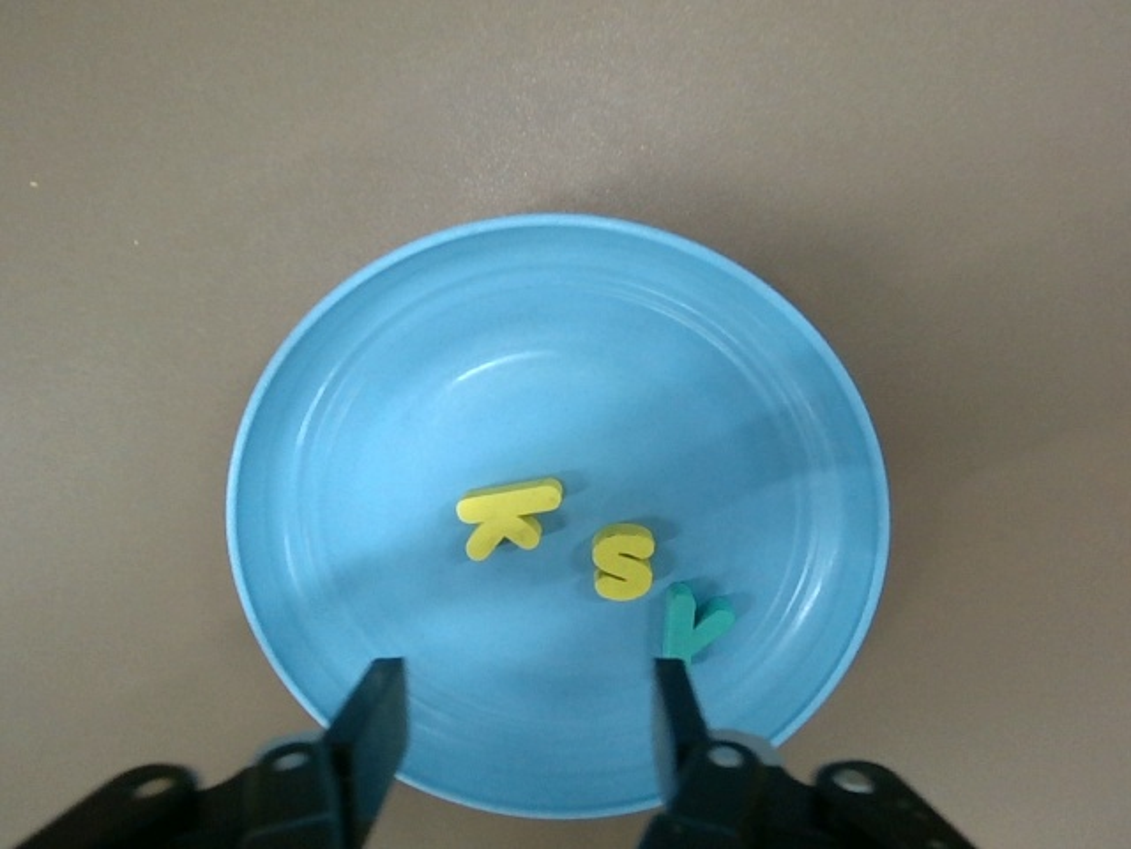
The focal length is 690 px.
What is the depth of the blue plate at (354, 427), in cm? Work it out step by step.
True span ≈ 19.3 cm
Opposite edges: (267, 656), (846, 371)
Span in pixels = √((846 - 267)² + (656 - 371)²) = 645 px
Depth = focal length · true span / span in pixels = 690 · 19.3 / 645 = 20.6 cm
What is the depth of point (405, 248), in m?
0.180
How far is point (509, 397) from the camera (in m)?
0.212
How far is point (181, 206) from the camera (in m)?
0.203
